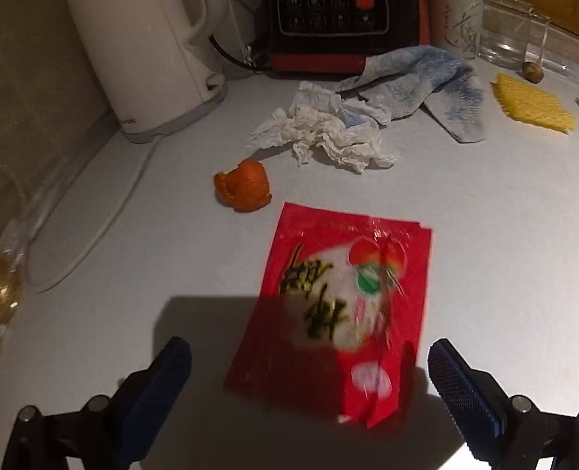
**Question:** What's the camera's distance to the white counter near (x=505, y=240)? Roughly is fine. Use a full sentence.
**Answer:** The range from the camera to the white counter near (x=505, y=240) is 15 cm.

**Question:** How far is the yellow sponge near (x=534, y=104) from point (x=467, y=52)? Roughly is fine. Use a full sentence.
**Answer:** The distance of the yellow sponge near (x=534, y=104) from point (x=467, y=52) is about 16 cm.

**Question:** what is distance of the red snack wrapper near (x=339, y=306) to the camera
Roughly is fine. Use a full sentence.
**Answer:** The red snack wrapper near (x=339, y=306) sits 14 cm from the camera.

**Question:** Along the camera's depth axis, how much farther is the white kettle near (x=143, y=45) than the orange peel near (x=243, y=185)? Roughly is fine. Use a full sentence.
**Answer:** From the camera, the white kettle near (x=143, y=45) is more distant than the orange peel near (x=243, y=185) by 4 cm.

